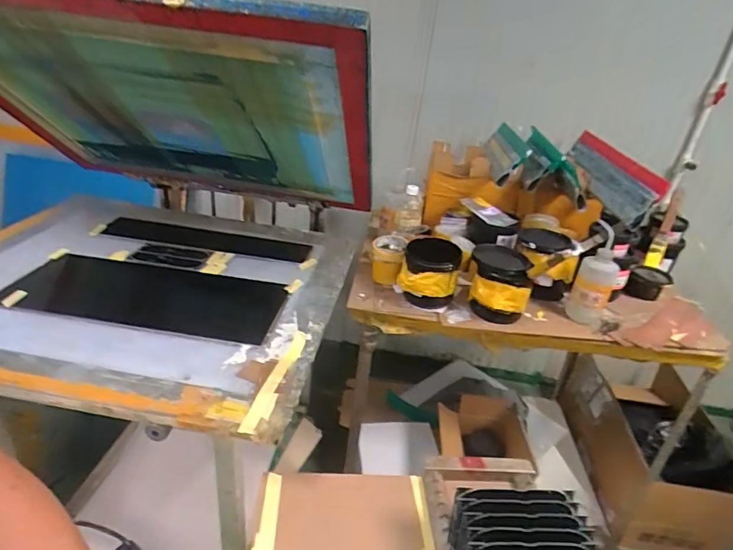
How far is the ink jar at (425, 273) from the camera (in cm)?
103.2
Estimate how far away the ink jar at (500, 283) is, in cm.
101.2
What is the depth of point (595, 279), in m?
0.97
